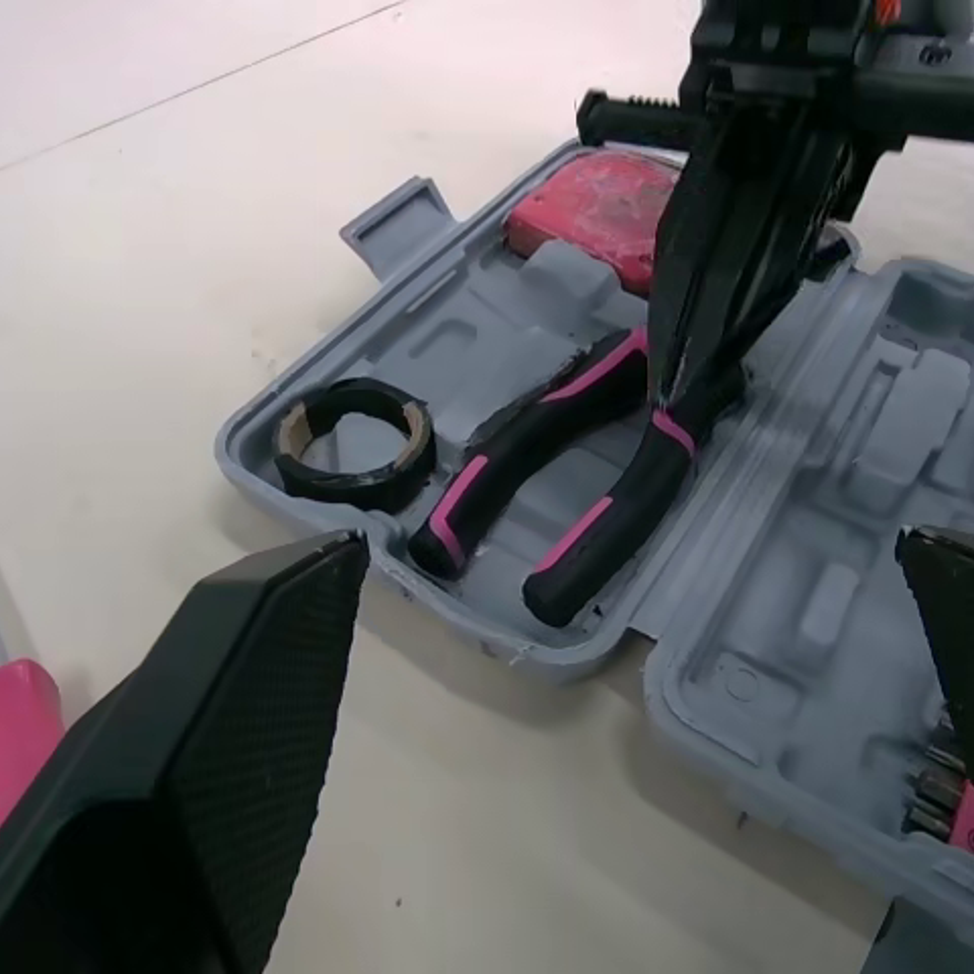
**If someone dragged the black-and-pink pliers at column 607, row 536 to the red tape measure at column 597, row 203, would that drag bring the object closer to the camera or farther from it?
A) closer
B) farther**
B) farther

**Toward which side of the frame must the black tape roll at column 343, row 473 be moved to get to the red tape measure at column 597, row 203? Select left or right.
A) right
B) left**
A) right

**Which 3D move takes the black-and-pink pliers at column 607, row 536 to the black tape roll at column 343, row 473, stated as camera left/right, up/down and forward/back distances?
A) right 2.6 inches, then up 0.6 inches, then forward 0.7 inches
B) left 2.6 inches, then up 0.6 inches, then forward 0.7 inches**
B) left 2.6 inches, then up 0.6 inches, then forward 0.7 inches

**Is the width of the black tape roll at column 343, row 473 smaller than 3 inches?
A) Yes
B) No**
A) Yes

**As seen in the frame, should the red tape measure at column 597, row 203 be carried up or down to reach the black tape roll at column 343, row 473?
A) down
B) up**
A) down

